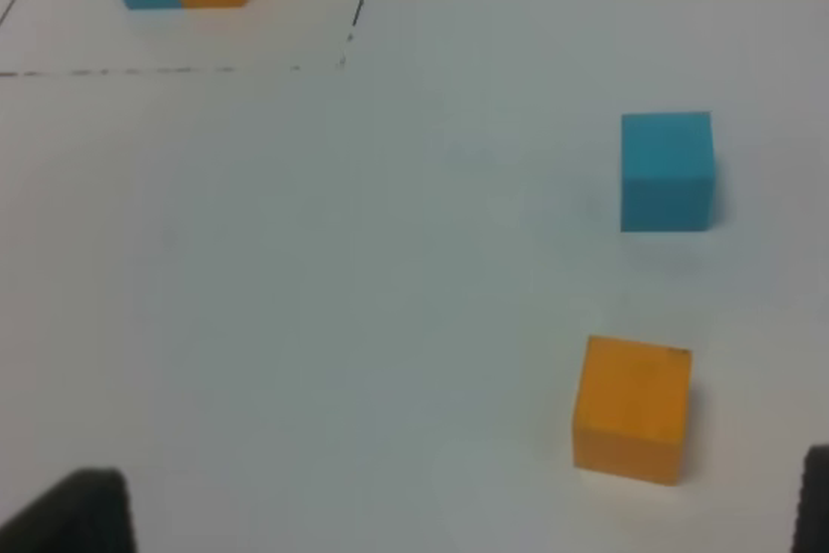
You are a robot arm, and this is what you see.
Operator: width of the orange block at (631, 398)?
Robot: about 4.0 cm
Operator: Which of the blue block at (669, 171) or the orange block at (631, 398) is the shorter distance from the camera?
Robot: the orange block
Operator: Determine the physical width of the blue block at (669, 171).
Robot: about 4.0 cm
